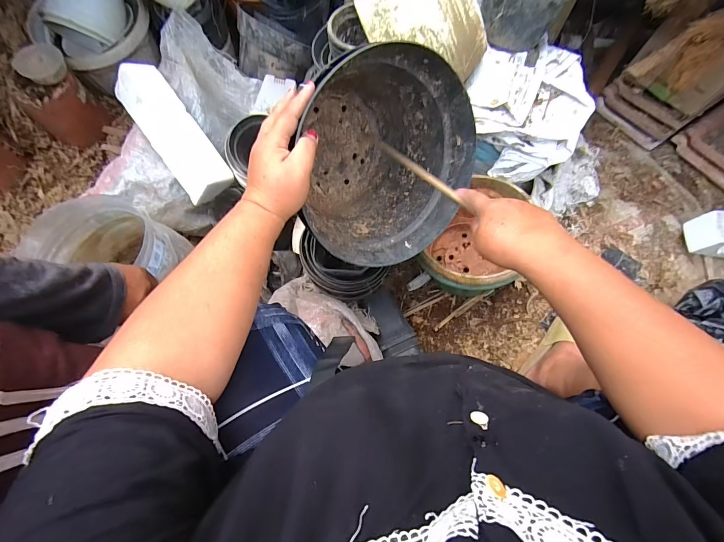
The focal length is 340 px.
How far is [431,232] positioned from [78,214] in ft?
2.060

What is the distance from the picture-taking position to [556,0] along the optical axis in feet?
1.893

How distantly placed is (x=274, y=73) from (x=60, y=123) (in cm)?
55.8

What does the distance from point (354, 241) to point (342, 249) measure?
0.130 feet

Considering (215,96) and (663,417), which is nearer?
(663,417)

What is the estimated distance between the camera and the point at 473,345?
76.4 cm

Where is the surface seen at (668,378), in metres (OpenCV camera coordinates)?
(0.237, 0.083, 0.265)

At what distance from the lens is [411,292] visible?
2.699ft

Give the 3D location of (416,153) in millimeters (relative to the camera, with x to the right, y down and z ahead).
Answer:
(91, -194, 570)

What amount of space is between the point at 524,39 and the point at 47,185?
1.130 meters

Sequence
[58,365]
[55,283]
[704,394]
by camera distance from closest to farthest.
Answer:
[704,394]
[58,365]
[55,283]

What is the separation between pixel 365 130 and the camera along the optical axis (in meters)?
0.610

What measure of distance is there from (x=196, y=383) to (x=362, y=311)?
43.6 cm

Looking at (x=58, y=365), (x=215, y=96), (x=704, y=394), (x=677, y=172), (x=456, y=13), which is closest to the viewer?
(x=704, y=394)

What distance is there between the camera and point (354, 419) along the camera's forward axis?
0.269 meters

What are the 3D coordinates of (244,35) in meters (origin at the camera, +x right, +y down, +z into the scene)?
(-0.245, -0.494, 0.721)

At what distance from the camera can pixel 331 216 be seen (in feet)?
1.882

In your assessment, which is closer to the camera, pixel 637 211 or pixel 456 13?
pixel 456 13

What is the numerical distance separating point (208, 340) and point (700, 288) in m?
0.862

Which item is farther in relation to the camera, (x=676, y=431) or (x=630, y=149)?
(x=630, y=149)

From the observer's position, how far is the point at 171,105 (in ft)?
2.333

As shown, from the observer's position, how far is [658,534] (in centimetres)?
16.4

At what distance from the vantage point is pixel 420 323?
79.0 cm
